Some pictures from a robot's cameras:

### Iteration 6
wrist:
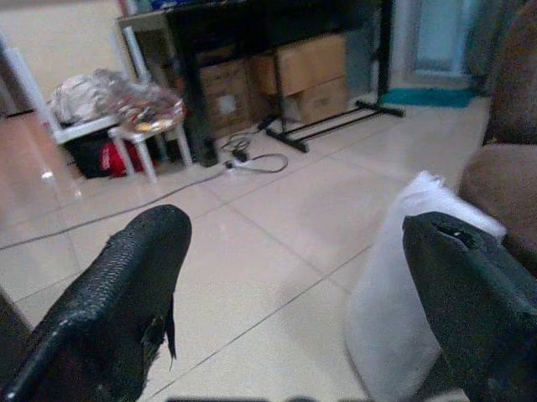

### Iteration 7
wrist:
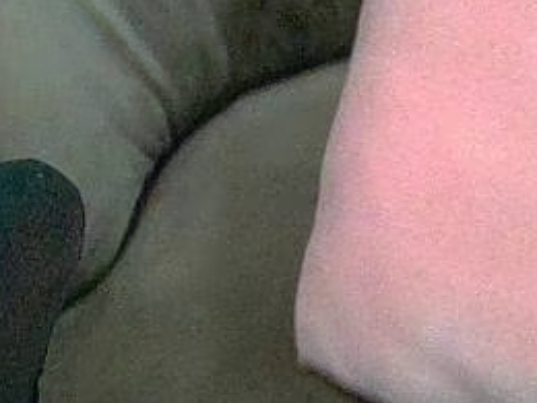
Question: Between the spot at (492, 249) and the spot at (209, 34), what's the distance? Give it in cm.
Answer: 35.8

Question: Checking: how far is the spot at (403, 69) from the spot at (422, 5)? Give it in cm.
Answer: 3.6

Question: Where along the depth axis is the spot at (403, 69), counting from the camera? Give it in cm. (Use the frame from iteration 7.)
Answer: 44.0

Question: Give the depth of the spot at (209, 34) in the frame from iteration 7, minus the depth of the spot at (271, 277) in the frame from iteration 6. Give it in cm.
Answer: -27.6

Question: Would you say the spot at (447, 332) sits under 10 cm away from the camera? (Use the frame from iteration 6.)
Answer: Yes

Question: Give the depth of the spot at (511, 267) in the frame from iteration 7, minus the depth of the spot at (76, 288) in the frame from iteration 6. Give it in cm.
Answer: 33.3

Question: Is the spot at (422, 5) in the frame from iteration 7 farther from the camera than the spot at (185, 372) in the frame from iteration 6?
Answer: No

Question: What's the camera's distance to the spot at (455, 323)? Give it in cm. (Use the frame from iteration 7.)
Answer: 40.8

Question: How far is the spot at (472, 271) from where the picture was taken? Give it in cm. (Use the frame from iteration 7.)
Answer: 40.5

